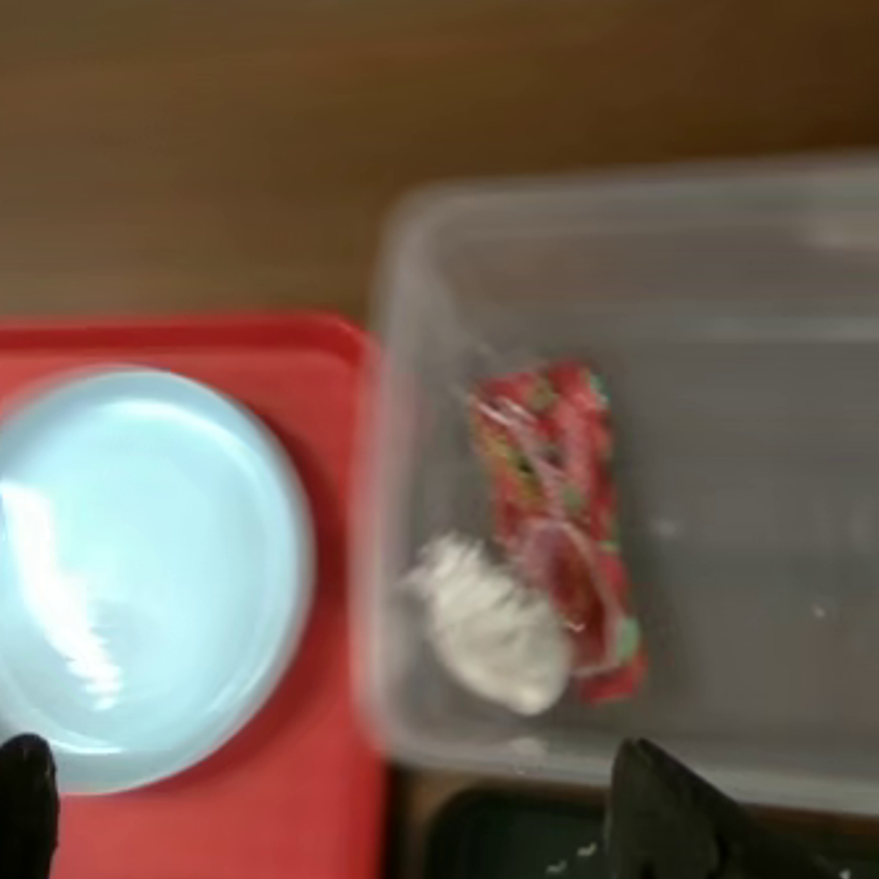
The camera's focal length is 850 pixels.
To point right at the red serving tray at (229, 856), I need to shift 4.2 centimeters left and 21.4 centimeters down.
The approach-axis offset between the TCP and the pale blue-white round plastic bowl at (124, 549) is 26.2 centimeters.
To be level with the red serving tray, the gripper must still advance 17.3 centimeters.
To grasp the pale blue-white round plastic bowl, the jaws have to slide left.
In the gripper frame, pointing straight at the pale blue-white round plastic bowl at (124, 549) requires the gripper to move down.
